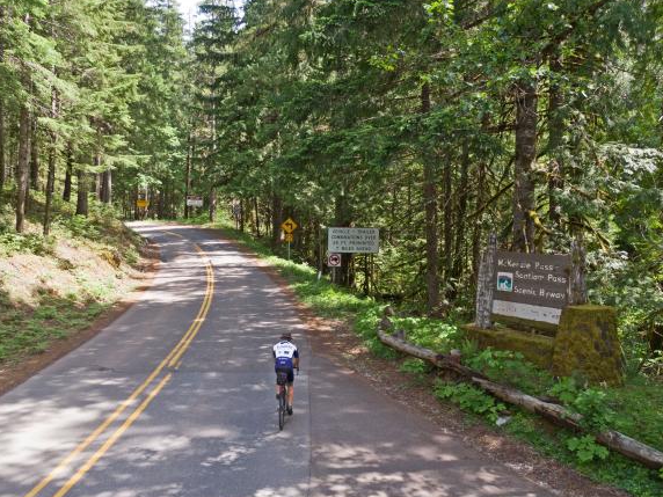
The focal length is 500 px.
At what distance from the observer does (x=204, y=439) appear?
27.3ft

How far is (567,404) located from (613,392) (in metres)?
1.06

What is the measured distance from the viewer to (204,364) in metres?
12.9

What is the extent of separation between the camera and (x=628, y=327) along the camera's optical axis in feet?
53.2

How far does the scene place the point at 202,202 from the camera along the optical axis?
2635 inches

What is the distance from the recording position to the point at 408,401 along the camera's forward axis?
1038 centimetres

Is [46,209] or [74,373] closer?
[74,373]

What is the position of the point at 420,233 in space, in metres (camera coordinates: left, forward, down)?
(-4.22, 24.09, -0.71)

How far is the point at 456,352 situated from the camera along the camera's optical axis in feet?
34.9

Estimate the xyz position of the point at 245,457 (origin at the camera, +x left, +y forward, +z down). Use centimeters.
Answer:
(133, 772, 322)

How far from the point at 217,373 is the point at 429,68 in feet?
30.4

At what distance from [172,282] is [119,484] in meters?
20.9

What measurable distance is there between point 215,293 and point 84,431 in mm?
15011

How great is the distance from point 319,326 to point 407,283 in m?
10.7

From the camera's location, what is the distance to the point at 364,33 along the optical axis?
46.2 feet

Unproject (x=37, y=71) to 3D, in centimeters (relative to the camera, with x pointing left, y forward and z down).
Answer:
(1138, 1959, -686)

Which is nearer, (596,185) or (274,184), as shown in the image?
(596,185)

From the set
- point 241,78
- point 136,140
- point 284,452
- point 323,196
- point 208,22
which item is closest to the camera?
point 284,452

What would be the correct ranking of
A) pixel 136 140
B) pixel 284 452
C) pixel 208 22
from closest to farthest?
pixel 284 452 → pixel 136 140 → pixel 208 22

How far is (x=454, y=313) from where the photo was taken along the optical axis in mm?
17791

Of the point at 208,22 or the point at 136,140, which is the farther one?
the point at 208,22

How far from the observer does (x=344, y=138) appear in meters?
13.4

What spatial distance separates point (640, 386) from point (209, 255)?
3197cm
